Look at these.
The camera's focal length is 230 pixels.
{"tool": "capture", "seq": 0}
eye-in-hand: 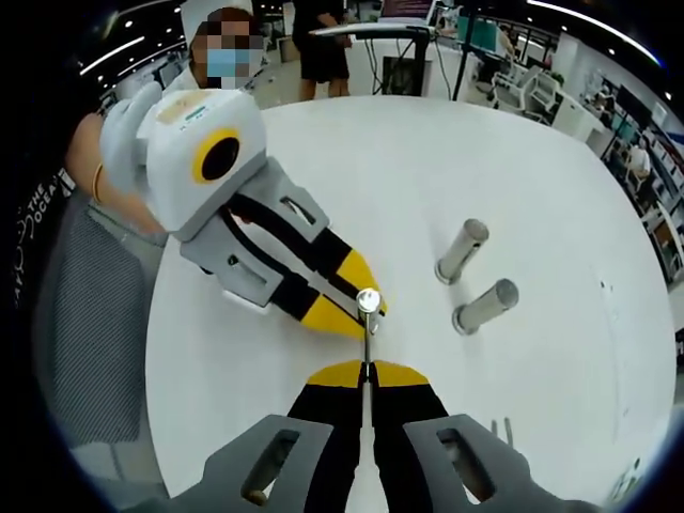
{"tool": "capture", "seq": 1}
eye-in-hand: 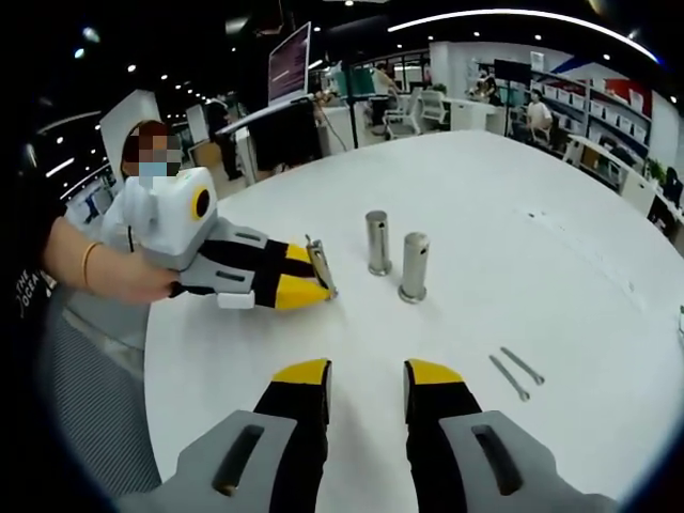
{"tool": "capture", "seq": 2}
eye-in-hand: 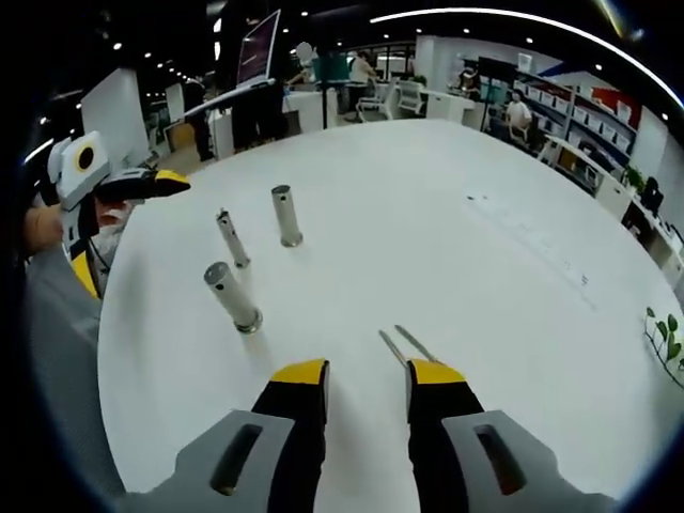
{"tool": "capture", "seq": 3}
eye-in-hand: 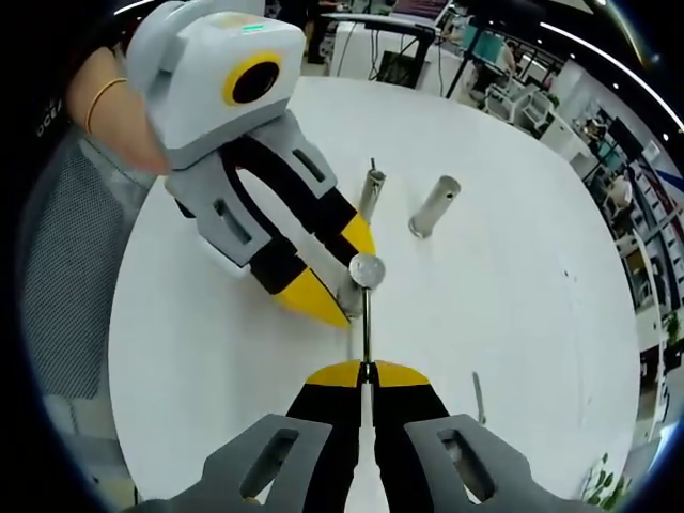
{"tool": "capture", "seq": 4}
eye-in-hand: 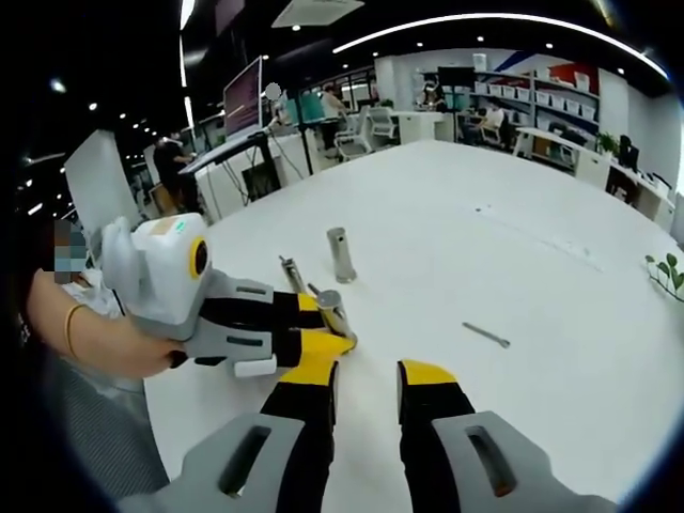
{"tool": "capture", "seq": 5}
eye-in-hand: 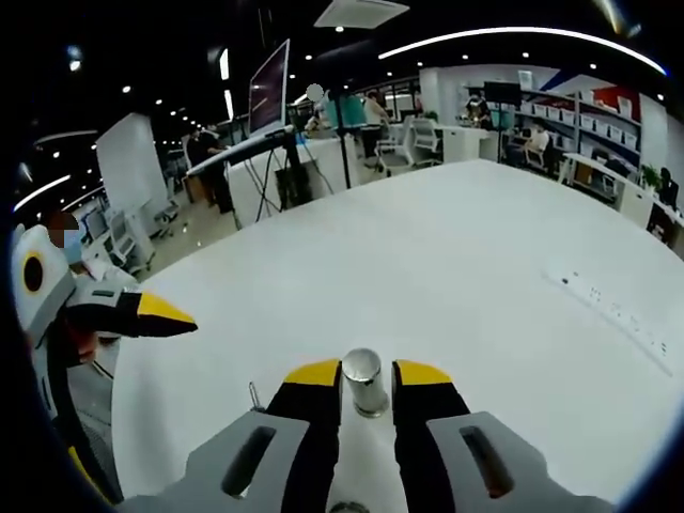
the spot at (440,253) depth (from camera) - 10.9 in.
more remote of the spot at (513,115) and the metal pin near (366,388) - The spot at (513,115).
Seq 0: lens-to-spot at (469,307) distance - 6.0 in.
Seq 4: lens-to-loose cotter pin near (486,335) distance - 7.2 in.
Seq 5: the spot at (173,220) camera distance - 128.8 in.
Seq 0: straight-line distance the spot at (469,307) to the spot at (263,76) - 187.1 in.
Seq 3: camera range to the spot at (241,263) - 3.8 in.
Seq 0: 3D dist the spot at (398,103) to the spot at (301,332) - 17.5 in.
